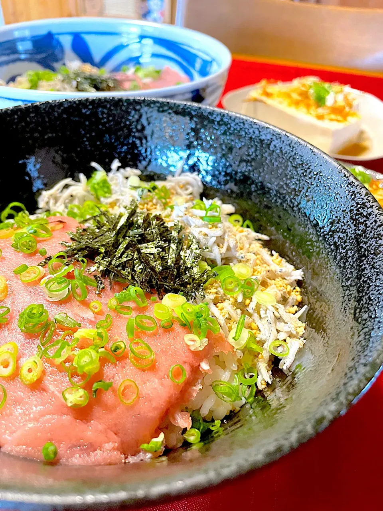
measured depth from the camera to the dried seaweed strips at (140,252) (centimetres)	22.7
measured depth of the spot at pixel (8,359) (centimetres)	18.4
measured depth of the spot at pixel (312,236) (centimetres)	22.5
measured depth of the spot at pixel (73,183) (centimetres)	26.5
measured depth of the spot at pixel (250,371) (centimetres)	20.8
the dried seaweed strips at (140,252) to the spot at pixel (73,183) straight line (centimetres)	5.9
